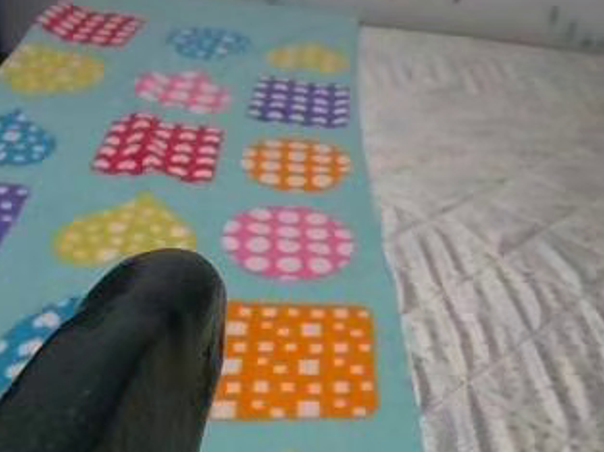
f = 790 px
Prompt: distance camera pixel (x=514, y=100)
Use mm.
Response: 1114

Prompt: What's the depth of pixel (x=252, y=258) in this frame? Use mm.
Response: 721

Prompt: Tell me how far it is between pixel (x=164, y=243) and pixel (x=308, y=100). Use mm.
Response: 366

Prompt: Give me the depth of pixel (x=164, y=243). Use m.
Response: 0.730

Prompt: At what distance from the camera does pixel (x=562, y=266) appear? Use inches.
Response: 29.5

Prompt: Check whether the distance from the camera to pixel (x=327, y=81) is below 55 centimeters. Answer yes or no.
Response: No

